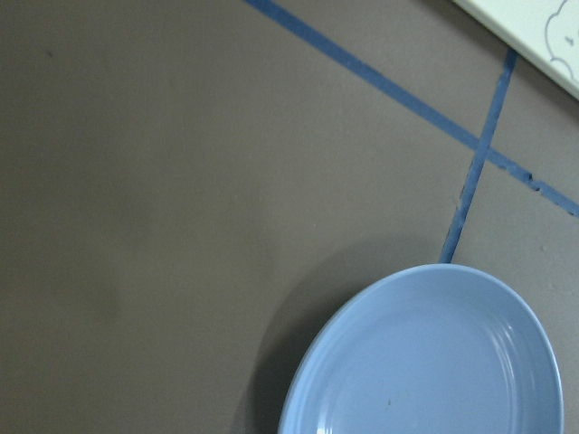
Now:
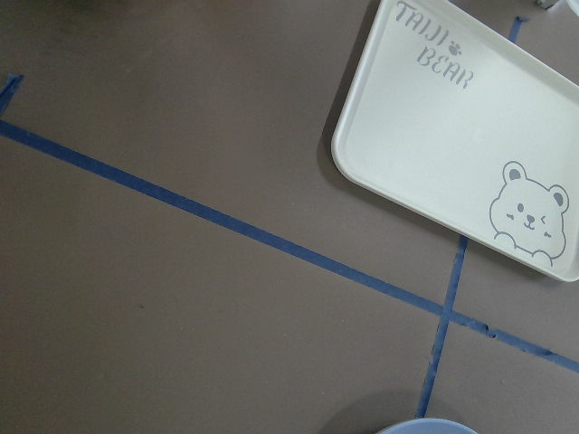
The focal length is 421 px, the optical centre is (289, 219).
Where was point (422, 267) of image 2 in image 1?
[457, 83]
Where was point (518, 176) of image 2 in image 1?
out of view
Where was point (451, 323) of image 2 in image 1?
[488, 163]
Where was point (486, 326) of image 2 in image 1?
[529, 175]
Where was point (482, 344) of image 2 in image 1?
[523, 196]
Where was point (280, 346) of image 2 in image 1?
[257, 152]
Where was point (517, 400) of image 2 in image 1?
[558, 272]
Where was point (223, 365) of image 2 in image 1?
[171, 164]
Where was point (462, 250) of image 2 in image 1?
[508, 71]
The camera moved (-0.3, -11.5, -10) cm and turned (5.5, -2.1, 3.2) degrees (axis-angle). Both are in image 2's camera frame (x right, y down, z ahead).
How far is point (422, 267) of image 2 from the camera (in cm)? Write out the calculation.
In image 1: (457, 83)
Lens distortion: small
Corrected for the turn = (457, 83) rotated by (-5.5, 2.1, -3.2) degrees = (464, 115)
Shift in y = 115 − 267 = -152 px
Pixels from centre = 115 − 219 = -104 px
Depth = (focal length × move down − pixels from centre × move ahead) / shift = (421 × (-11.5) − (-104) × (-10)) / (-152) = (-4841.5 − 1040) / (-152) = -5881.5 / (-152) = 38.7 cm
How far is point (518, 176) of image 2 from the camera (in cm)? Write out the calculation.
In image 1: out of view, so can't triangulate
Estimated depth ≈ 43.7 cm
